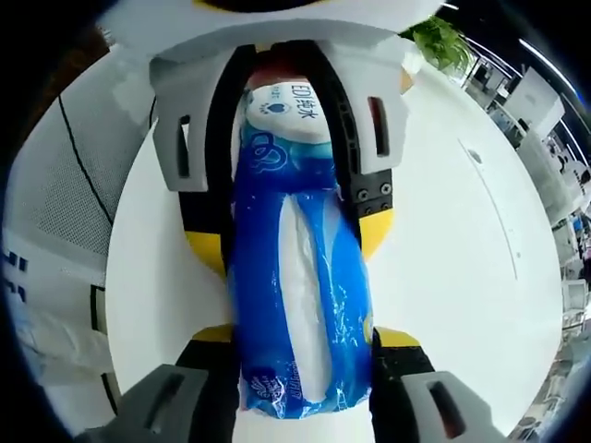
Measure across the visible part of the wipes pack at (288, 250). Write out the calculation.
Physical size ≈ 6.7 cm
Edge pixels: (231, 257), (356, 242)
Size in pixels = √((356 − 231)² + (257 − 242)²) = 126 px
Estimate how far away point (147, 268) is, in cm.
13.8
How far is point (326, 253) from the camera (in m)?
0.094
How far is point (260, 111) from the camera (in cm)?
12.1
